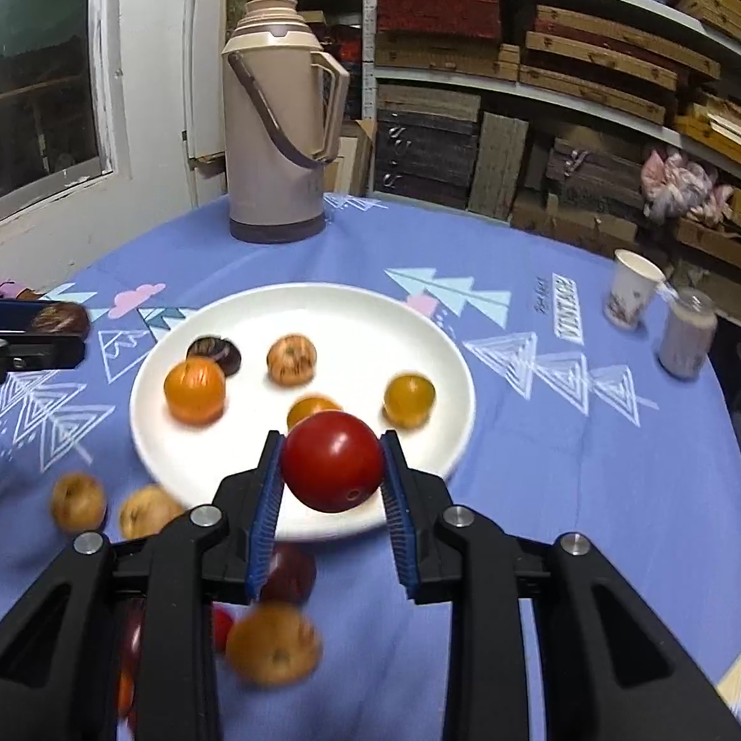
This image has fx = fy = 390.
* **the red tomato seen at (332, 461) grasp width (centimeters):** 3
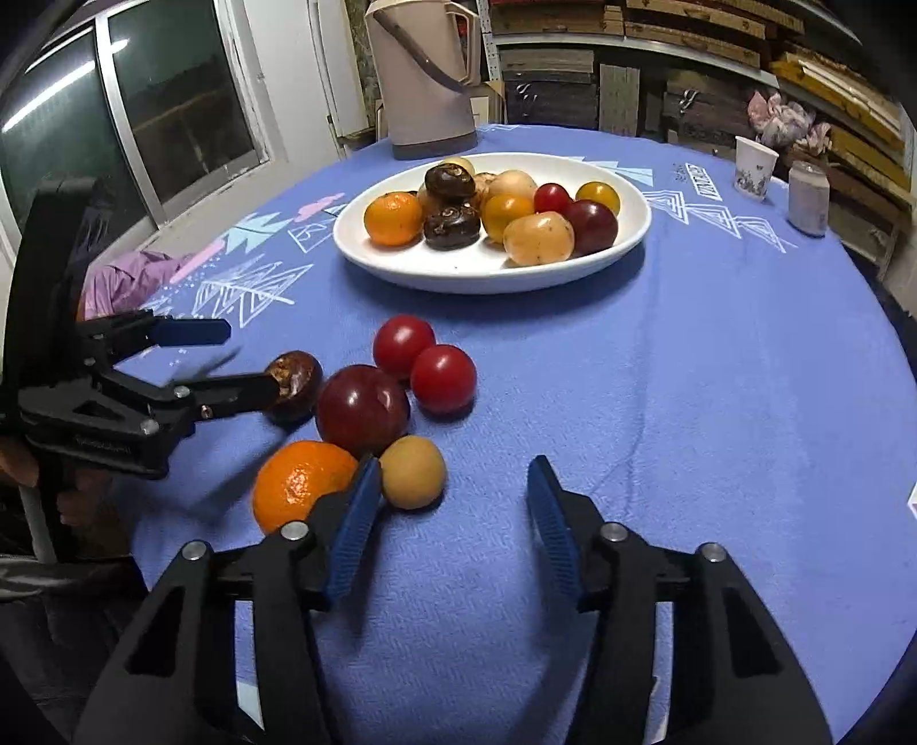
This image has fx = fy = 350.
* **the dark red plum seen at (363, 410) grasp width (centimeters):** 4
